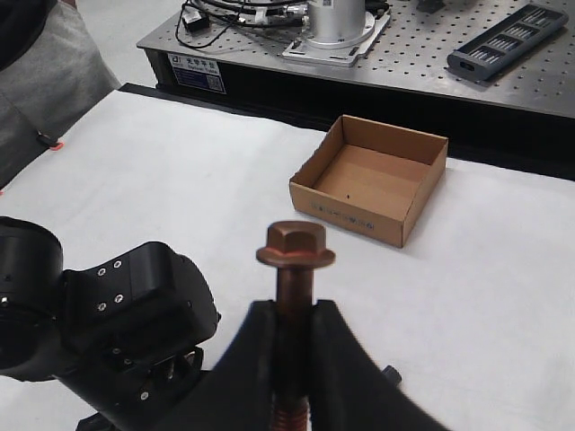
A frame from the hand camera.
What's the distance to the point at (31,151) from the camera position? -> From where the picture was taken, the point at (31,151) is about 80.5 cm away.
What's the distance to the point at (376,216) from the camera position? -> From where the picture was taken, the point at (376,216) is about 49.5 cm away.
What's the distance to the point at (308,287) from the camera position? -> From where the picture was taken, the point at (308,287) is about 10.6 cm away.
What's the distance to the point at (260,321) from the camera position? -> From where the picture was taken, the point at (260,321) is about 10.0 cm away.
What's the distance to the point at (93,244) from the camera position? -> From where the picture was taken, the point at (93,244) is about 59.6 cm away.
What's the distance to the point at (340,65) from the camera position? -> From where the picture was taken, the point at (340,65) is about 68.3 cm away.
